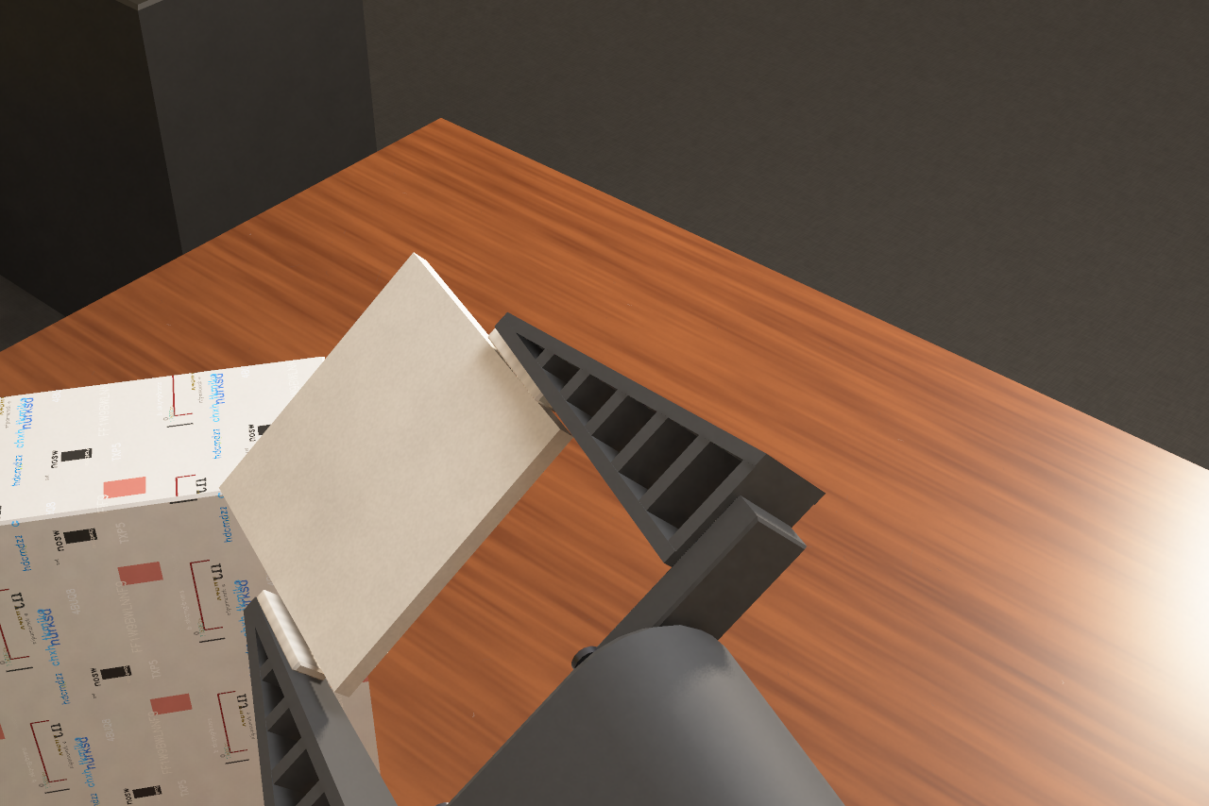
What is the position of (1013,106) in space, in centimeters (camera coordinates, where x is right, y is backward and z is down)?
(63.4, -269.8, -46.0)

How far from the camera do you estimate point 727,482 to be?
0.867 feet

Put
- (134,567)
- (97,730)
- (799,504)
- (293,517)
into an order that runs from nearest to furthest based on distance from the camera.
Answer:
1. (799,504)
2. (293,517)
3. (134,567)
4. (97,730)

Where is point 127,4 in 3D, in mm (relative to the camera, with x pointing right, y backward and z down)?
(-491, -1792, -410)

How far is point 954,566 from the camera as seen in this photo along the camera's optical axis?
2.376 ft

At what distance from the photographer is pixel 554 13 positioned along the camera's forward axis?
2949mm

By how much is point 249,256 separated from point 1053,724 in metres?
0.475

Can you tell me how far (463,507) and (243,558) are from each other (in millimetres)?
172

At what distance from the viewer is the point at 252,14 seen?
6.238 ft

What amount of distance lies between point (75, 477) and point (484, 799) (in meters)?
0.231

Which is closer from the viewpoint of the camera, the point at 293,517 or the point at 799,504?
the point at 799,504

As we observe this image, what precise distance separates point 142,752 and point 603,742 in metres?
0.288

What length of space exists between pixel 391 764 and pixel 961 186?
2.014 meters

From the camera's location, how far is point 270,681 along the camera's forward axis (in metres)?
0.318

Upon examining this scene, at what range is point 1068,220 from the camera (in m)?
2.444

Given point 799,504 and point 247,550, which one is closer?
point 799,504

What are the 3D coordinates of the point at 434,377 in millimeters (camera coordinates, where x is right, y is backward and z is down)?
(-32, -325, -5)

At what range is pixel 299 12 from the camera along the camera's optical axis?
76.90 inches

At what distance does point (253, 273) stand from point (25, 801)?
0.431 metres

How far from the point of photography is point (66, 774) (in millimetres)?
499

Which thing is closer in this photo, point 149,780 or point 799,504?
point 799,504

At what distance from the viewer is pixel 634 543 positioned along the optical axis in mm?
736

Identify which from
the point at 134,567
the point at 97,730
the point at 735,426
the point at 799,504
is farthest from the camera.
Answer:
the point at 735,426
